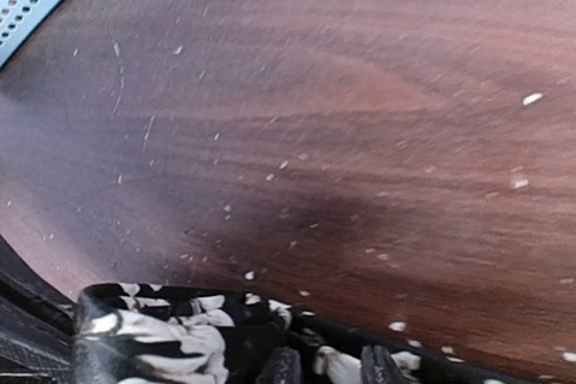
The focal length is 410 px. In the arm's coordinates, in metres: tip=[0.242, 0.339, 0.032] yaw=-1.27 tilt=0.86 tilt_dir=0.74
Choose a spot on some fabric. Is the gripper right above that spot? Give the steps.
Fabric: pixel (168, 359)
Where the gripper would land: (349, 357)
Offset right in the picture ≈ -0.017 m
Offset up in the picture ≈ 0.004 m
Picture right, in the arm's axes = (cos(yaw), sin(yaw)) = (cos(-1.27), sin(-1.27)) = (0.296, -0.955)
Picture up, in the arm's axes = (-sin(yaw), cos(yaw)) = (0.955, 0.296)
Move = offset right * picture right + offset up * picture up = -0.017 * (0.296, -0.955) + 0.004 * (0.955, 0.296) = (-0.001, 0.017) m
Target = tip + move = (0.242, 0.339) + (-0.001, 0.017) = (0.241, 0.356) m
Length of the move = sqrt((-0.001)^2 + 0.017^2) = 0.017 m
Lined up (within 0.02 m)? 0.017 < 0.02, so yes
